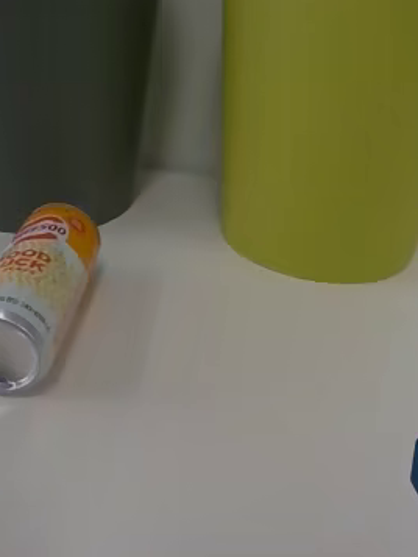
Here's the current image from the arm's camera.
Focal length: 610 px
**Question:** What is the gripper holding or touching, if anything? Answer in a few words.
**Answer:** Nothing that can be seen.

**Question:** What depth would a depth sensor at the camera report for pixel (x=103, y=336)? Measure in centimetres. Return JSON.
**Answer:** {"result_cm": 36.5}

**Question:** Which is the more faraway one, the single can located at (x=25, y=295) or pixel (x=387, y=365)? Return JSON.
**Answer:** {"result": "pixel (x=387, y=365)"}

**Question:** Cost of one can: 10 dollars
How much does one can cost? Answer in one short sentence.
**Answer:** One can costs 10 dollars.

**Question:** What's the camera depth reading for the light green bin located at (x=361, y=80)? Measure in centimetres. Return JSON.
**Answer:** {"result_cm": 36.2}

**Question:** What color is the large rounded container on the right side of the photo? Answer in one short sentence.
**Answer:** The container on the right is yellow-green.

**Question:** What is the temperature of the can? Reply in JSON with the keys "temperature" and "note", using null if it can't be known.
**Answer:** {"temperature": null, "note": "The can's temperature can't be told from the photo."}

